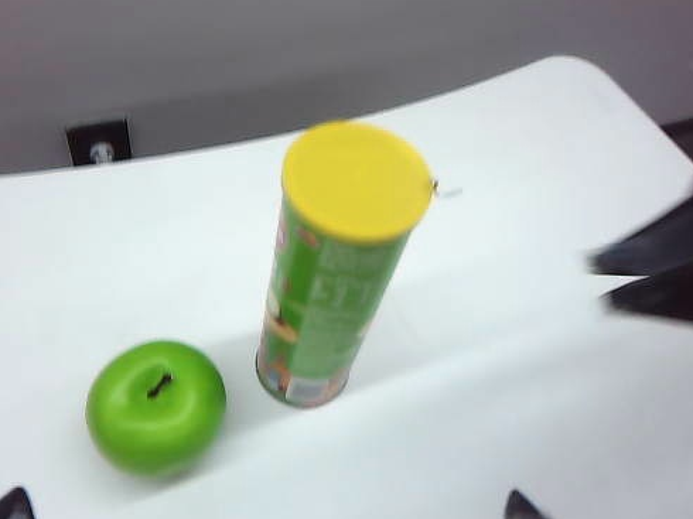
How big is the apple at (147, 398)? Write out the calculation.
Physical size ≈ 7.5 cm
Edge pixels: (111, 362), (202, 453)
Apparent size = √((202 - 111)² + (453 - 362)²) = 129 px
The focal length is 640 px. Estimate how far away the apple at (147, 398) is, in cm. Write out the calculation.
Depth = focal length × physical size / apparent size = 640 × 7.5 / 129 = 37.2 cm
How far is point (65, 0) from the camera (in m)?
0.79
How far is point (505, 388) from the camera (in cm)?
47.9
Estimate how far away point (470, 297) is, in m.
0.52
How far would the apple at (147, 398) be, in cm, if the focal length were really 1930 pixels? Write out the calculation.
Depth = focal length × physical size / apparent size = 1930 × 7.5 / 129 = 112.2 cm
